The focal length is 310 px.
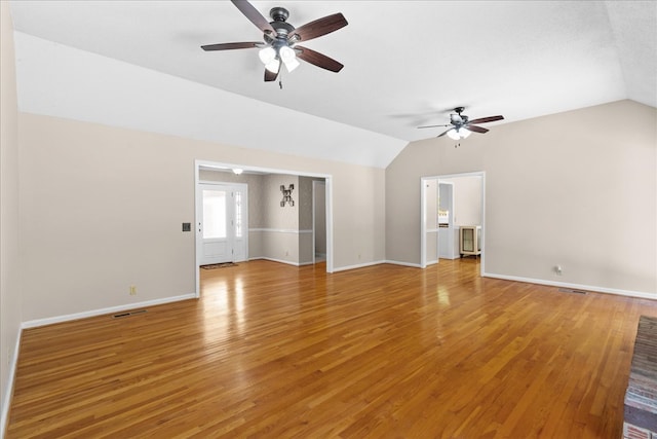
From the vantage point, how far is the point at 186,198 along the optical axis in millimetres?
4906

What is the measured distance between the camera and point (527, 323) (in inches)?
150

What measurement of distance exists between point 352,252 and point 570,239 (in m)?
4.23

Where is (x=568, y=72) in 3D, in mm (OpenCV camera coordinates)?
(2951, -1807, 3869)

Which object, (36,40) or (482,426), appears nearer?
(482,426)

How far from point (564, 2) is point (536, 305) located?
374 cm

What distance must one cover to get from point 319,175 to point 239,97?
267cm

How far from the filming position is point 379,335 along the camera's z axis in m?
3.43

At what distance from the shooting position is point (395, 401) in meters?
2.24

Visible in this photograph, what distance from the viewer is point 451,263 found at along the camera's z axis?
8.20 m

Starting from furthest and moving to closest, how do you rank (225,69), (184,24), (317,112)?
(317,112) > (225,69) > (184,24)

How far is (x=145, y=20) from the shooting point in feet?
8.97

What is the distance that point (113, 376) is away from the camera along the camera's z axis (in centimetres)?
260

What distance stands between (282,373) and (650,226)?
582 cm

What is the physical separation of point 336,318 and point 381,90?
3146 millimetres

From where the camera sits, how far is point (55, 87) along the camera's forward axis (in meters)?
3.51

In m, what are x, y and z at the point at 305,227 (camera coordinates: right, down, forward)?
(-0.61, 0.22, 8.32)

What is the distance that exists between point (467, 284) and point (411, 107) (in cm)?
335

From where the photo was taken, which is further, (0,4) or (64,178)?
(64,178)

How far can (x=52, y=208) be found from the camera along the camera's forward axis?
3.81 m

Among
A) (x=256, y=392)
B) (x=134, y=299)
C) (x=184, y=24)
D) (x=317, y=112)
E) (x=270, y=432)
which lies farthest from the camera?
(x=317, y=112)

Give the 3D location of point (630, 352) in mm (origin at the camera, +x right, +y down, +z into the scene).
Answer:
(2882, 1262, 2996)

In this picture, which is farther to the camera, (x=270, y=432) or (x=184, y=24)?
(x=184, y=24)
